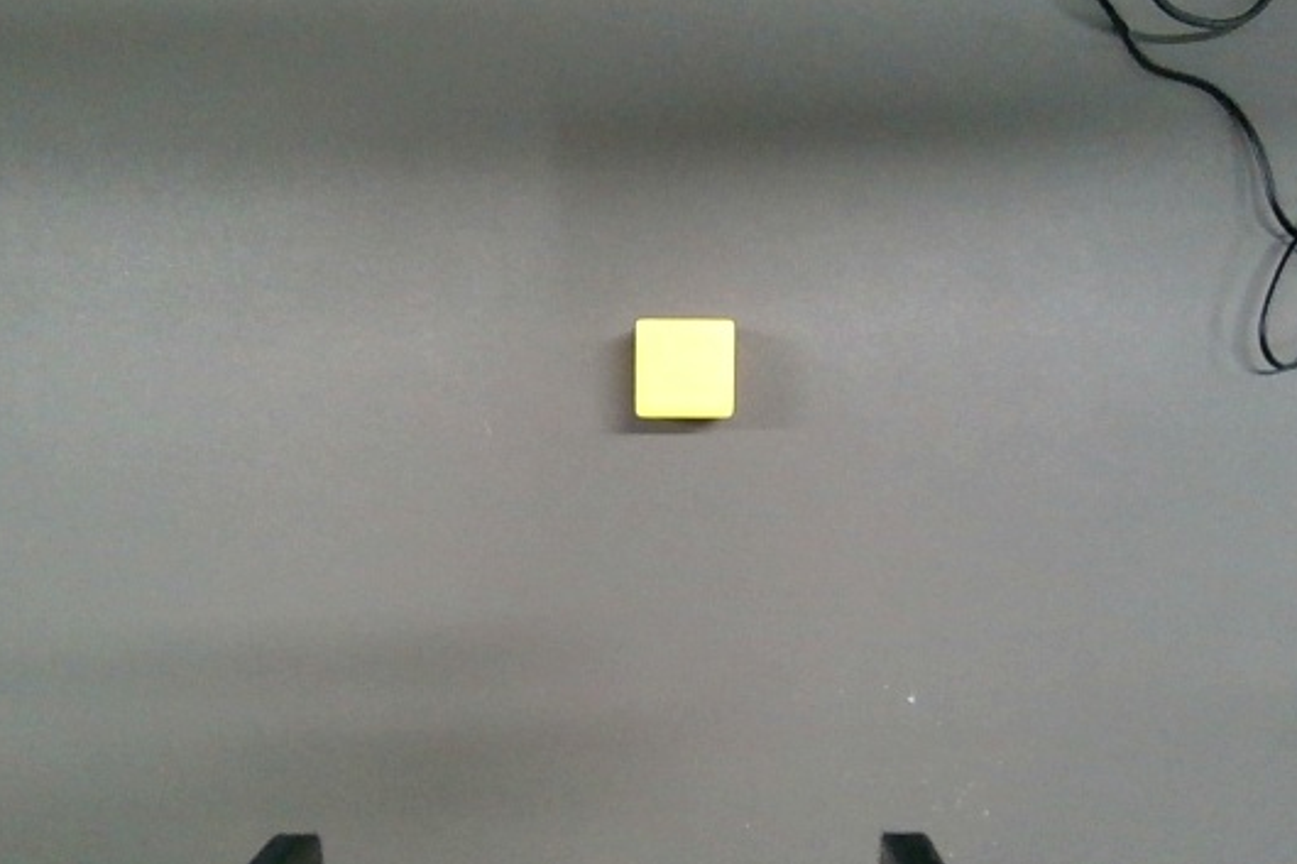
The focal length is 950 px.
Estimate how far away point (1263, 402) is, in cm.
52.6
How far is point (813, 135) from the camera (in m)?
0.512
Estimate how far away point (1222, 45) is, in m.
0.498
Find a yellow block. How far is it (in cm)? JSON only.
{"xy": [683, 356], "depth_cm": 48.1}
